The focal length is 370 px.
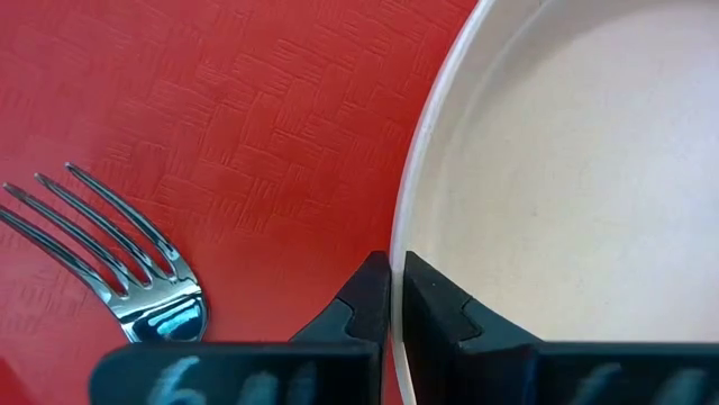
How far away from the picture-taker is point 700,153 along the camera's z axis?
0.395 feet

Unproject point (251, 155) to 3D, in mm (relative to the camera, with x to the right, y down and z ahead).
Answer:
(-32, -15, 106)

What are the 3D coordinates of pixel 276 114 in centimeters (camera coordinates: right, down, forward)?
(-2.5, -2.7, 10.6)

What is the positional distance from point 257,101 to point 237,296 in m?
0.060

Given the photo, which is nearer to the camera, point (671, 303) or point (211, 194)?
point (211, 194)

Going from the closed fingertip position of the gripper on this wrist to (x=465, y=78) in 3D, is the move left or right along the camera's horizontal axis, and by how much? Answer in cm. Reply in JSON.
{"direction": "right", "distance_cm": 1.8}

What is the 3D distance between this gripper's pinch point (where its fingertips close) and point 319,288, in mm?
29

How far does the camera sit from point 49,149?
0.306ft

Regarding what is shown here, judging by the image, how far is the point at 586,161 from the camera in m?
0.118

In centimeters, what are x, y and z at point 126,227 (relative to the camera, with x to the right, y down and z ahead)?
(-6.6, 0.6, 10.2)

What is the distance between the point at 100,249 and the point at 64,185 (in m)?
0.019

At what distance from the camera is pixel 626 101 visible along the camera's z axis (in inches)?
4.50

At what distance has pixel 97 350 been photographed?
10.8cm

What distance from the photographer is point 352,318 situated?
0.065 meters

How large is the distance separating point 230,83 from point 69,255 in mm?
65

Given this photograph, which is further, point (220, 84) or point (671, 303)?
point (671, 303)

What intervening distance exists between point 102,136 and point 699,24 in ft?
0.594

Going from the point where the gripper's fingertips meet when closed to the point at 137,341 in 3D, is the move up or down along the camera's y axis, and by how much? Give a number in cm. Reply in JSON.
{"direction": "down", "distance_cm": 2.1}

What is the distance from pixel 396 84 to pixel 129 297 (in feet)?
0.331

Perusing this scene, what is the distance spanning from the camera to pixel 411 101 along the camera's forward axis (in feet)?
0.378

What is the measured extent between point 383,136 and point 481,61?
35mm

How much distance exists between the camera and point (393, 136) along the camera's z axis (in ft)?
0.381

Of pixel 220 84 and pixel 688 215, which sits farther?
pixel 688 215

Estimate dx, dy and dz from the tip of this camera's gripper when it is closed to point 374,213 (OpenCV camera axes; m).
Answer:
(-0.006, -0.017, 0.011)

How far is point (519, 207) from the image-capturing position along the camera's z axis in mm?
117
